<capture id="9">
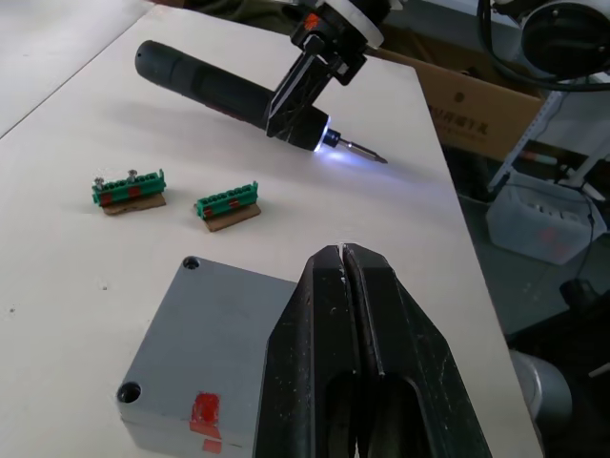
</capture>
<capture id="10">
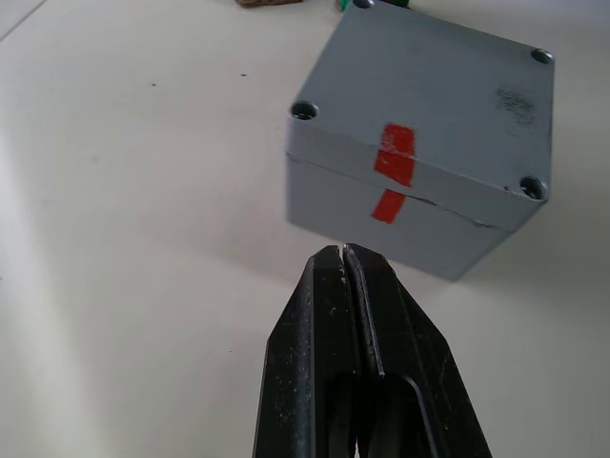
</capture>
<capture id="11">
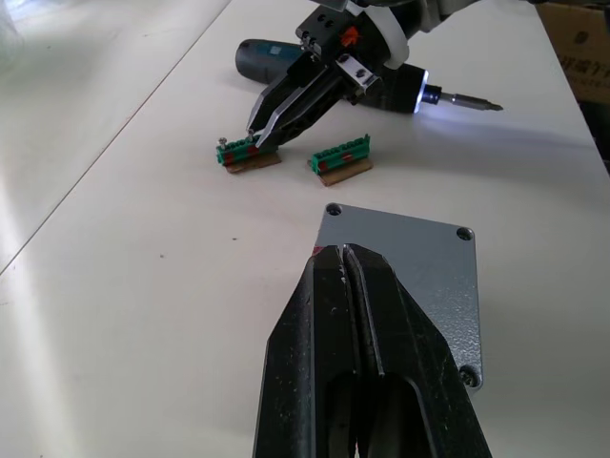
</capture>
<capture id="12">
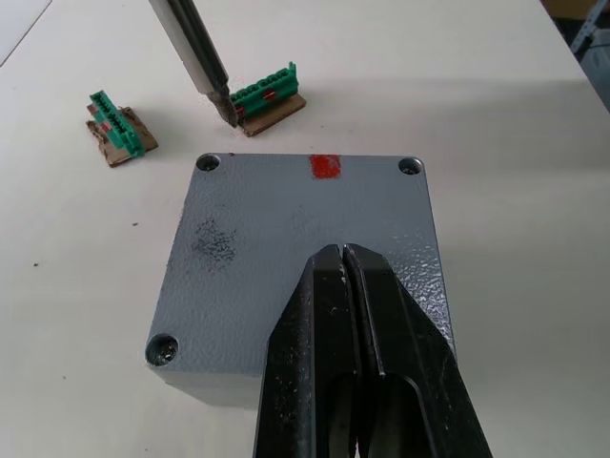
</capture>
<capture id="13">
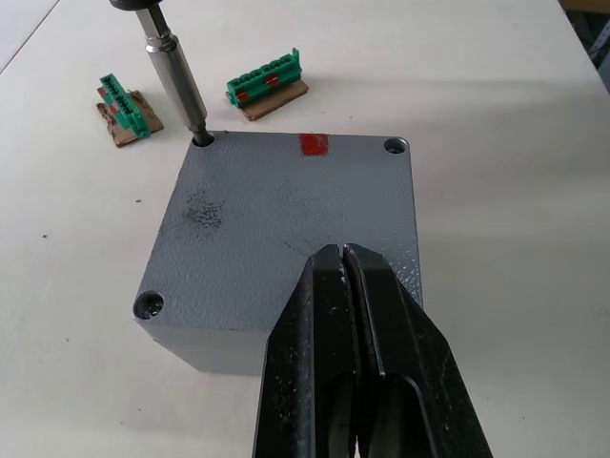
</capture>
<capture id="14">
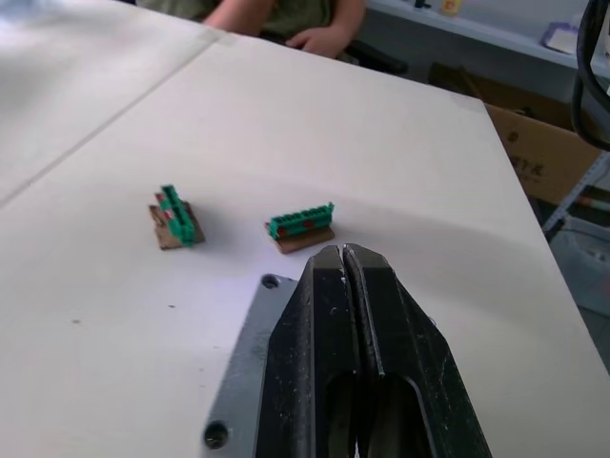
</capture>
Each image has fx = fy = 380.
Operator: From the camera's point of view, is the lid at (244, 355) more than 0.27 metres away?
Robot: No.
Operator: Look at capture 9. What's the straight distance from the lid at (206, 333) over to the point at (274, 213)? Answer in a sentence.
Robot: I'd say 0.150 metres.
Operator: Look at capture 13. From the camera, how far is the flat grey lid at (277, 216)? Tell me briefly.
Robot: Approximately 0.116 metres.
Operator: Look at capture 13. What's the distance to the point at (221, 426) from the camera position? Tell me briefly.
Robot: Somewhere near 0.135 metres.
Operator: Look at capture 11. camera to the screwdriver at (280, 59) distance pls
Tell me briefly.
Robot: 0.327 metres from the camera.
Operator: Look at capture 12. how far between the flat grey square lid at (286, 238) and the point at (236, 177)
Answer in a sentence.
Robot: My estimate is 0.029 metres.
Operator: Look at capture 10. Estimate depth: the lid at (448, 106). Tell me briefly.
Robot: 0.121 metres.
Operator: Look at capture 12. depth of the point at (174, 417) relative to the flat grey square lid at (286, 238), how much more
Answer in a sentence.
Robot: The point at (174, 417) is farther by 0.024 metres.
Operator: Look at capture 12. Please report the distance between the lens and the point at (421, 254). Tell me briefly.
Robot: Estimated at 0.103 metres.
